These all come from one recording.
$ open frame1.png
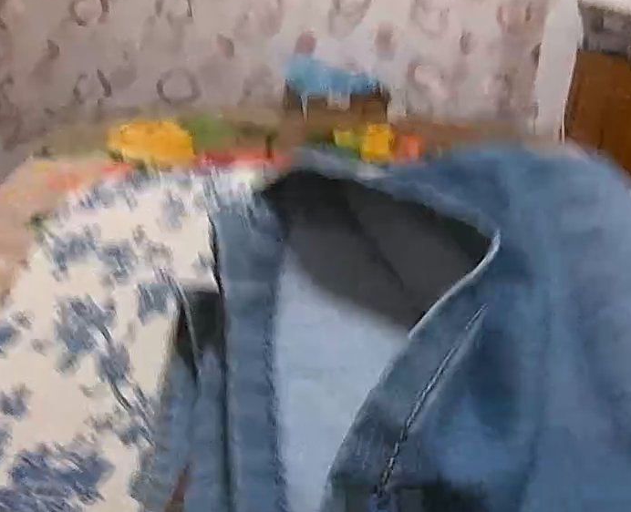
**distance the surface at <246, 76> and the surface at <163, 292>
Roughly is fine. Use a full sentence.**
Taking depth into account, the surface at <246, 76> and the surface at <163, 292> are 6 feet apart.

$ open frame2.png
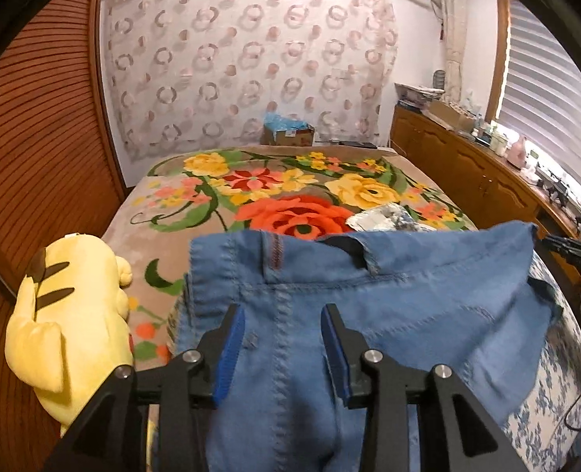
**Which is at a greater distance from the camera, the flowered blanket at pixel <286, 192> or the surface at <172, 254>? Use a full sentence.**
Of the flowered blanket at pixel <286, 192> and the surface at <172, 254>, the more remote from the camera is the flowered blanket at pixel <286, 192>.

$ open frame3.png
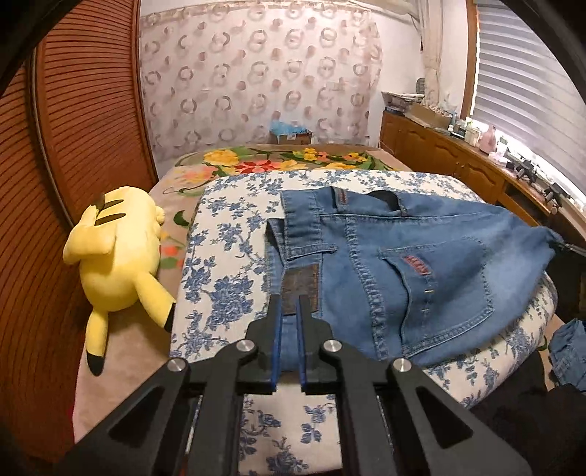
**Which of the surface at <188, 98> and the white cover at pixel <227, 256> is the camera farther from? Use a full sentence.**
When the surface at <188, 98> and the white cover at pixel <227, 256> are compared by camera distance, the farther is the surface at <188, 98>.

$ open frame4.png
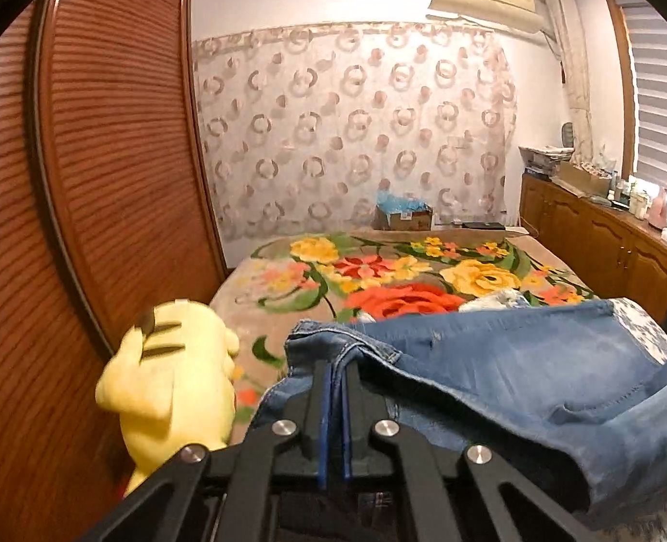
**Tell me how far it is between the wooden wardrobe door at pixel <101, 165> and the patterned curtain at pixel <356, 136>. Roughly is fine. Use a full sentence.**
Between the wooden wardrobe door at pixel <101, 165> and the patterned curtain at pixel <356, 136>, the distance is 5 feet.

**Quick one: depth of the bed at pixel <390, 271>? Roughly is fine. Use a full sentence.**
The distance from the camera to the bed at pixel <390, 271> is 4 feet.

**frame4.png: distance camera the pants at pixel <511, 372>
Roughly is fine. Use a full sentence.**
The pants at pixel <511, 372> lies at roughly 1 foot from the camera.

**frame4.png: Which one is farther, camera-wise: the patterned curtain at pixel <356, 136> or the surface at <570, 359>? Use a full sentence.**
In terms of distance to the camera, between the patterned curtain at pixel <356, 136> and the surface at <570, 359> the larger belongs to the patterned curtain at pixel <356, 136>.

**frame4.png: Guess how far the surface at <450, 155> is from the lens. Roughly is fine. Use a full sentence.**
The surface at <450, 155> lies at roughly 6 feet from the camera.

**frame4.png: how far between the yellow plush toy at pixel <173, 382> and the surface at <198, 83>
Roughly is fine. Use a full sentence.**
The vector from the yellow plush toy at pixel <173, 382> to the surface at <198, 83> has a length of 7 feet.

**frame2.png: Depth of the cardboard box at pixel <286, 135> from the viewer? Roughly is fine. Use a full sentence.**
Seen from the camera, the cardboard box at pixel <286, 135> lies at a depth of 5 feet.

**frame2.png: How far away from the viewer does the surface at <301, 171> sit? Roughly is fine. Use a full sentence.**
Looking through the camera, the surface at <301, 171> is about 4 feet away.

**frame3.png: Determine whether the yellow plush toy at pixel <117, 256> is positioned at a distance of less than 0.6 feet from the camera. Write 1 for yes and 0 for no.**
0

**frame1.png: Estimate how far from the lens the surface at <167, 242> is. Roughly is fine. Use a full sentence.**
The z-distance from the camera to the surface at <167, 242> is 1 foot.

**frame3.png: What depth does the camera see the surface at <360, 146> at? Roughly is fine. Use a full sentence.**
Seen from the camera, the surface at <360, 146> lies at a depth of 5 feet.

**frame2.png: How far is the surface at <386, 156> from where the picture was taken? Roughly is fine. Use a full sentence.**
The distance from the camera to the surface at <386, 156> is 4 feet.

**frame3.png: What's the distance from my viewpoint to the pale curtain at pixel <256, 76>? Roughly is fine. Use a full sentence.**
Measured from the camera, the pale curtain at pixel <256, 76> is 5 feet away.

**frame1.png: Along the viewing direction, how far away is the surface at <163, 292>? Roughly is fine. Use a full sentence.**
In camera coordinates, the surface at <163, 292> has a depth of 1 foot.

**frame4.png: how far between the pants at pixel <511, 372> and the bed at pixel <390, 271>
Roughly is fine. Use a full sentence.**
Measured in 3D, the distance from the pants at pixel <511, 372> to the bed at pixel <390, 271> is 3 feet.

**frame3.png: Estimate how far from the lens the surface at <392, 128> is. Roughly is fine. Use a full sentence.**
The surface at <392, 128> has a depth from the camera of 6 feet.

